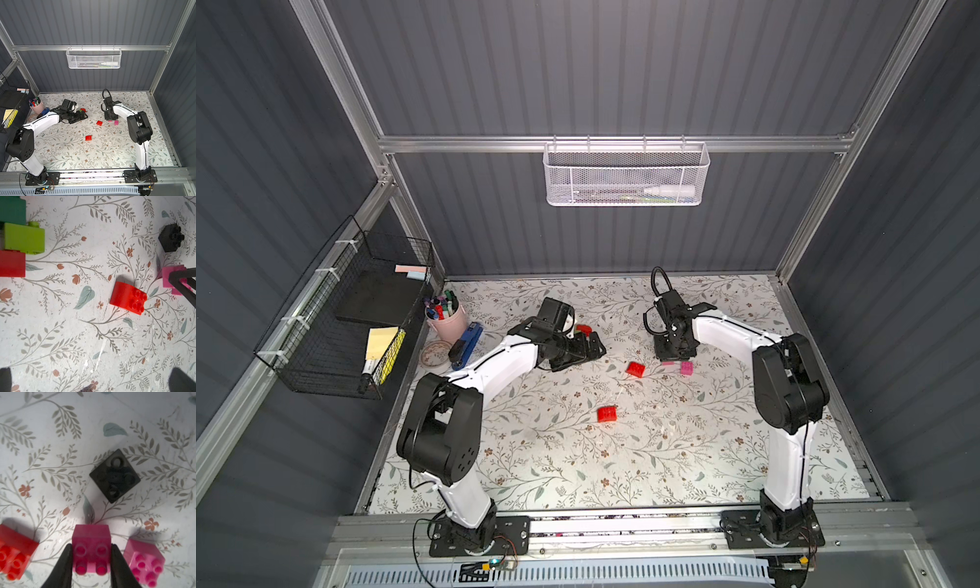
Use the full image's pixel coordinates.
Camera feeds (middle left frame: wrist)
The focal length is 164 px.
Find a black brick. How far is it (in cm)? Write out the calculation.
Location: (171, 237)
Edge pixels: (166, 225), (176, 250)
Span in pixels = sqrt((176 - 166)^2 + (250 - 225)^2) = 27 px
Real span: about 4.3 cm
Depth = focal length * real span / span in pixels = 164 * 4.3 / 27 = 26.1 cm
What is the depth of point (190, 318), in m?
0.35
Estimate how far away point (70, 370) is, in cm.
20.0
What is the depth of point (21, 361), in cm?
16.9
